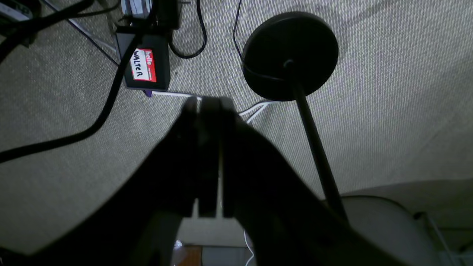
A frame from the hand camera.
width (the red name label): 5 centimetres
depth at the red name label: 57 centimetres
